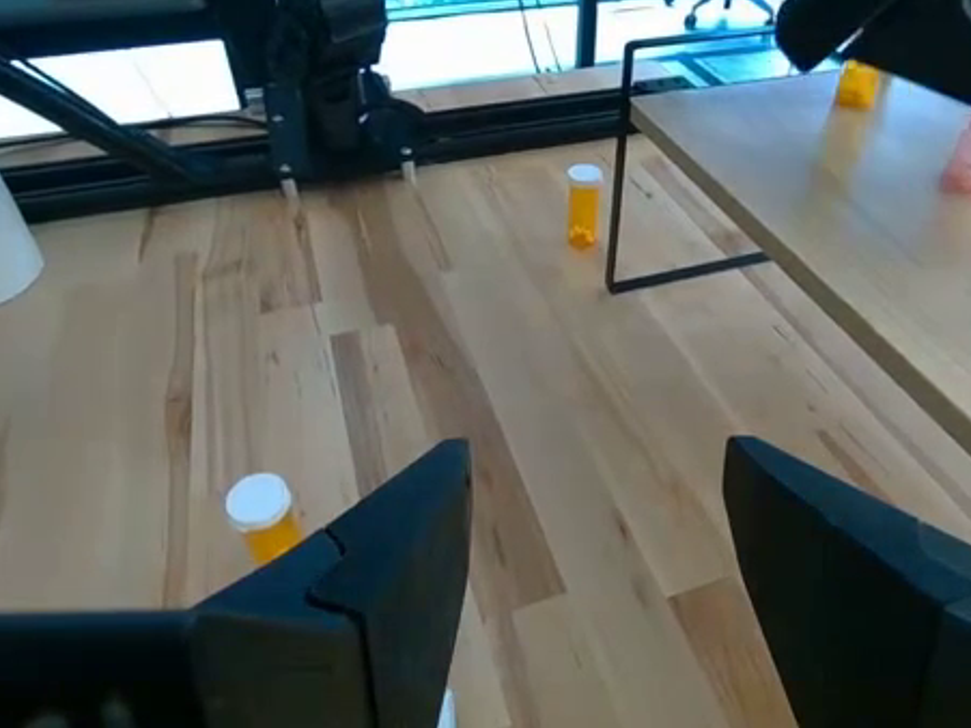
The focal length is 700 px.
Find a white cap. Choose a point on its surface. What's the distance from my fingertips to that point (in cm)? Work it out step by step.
Where the fingertips would meet: pixel (612, 464), depth ≈ 10.9 cm
White cap: pixel (259, 496), depth ≈ 30.4 cm
Ahead = object depth − fingertip depth = 30.4 − 10.9 = 19.5 cm
Right of the fingertips ≈ -13.5 cm
Down from the fingertips ≈ 4.8 cm
Distance = √(ahead² + right² + down²) = √(19.5² + (-13.5)² + 4.8²) = 24.2 cm
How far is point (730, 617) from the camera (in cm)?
33.1
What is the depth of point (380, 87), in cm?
63.1
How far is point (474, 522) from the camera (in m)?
0.368
